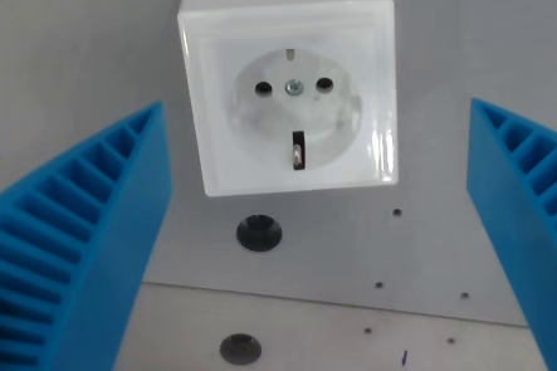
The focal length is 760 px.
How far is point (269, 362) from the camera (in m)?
0.332
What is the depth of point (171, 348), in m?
0.328
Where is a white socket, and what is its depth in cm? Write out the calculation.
Position in the image: (288, 40)
Edge pixels: (189, 82), (394, 68)
Size in pixels = √((394 - 189)² + (82 - 68)²) = 205 px
Actual size ≈ 5.9 cm
Distance = focal length · actual size / size in pixels = 760 · 5.9 / 205 = 21.9 cm
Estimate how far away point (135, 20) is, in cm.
26.1
